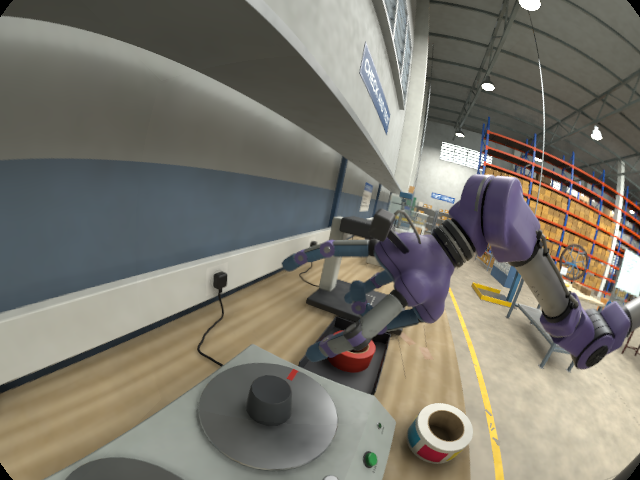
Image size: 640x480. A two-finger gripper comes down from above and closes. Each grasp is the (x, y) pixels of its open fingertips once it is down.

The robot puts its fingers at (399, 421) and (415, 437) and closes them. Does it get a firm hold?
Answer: No

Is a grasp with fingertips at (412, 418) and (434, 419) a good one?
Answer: No

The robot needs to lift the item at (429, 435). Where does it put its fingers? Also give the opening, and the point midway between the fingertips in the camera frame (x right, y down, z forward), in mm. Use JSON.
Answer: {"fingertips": [[414, 411], [432, 427]], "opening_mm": 55, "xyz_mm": [200, 348, 330]}

